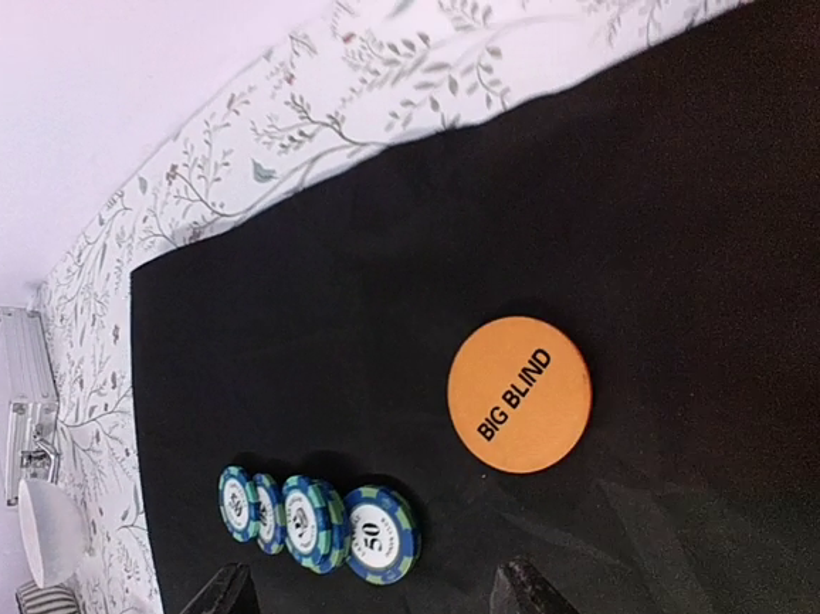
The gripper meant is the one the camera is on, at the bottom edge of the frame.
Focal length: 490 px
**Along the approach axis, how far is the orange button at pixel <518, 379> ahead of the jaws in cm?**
6.2

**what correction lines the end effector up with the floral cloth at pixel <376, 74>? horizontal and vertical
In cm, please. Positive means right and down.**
[+0.3, -11.1]

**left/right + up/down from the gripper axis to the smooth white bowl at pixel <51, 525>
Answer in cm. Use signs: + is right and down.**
[-30.7, +23.7]

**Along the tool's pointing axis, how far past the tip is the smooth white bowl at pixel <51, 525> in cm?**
20.2

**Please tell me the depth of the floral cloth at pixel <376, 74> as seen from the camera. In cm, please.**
19.8

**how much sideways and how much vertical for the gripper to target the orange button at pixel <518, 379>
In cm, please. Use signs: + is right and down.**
[+4.5, -1.5]

